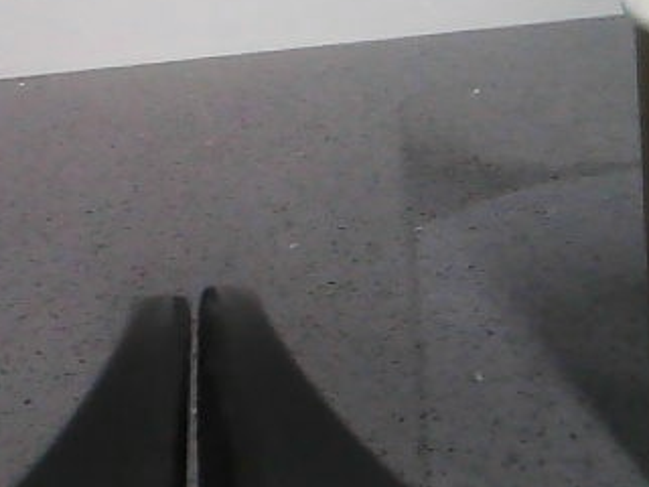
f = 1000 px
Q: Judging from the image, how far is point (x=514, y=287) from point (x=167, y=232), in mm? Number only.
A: 131
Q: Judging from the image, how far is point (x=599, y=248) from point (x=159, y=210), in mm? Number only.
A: 168
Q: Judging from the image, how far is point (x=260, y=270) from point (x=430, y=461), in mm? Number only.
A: 110
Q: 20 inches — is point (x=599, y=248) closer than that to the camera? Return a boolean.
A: True
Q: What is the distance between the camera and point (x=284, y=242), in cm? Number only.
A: 38.6
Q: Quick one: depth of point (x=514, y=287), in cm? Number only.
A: 35.6
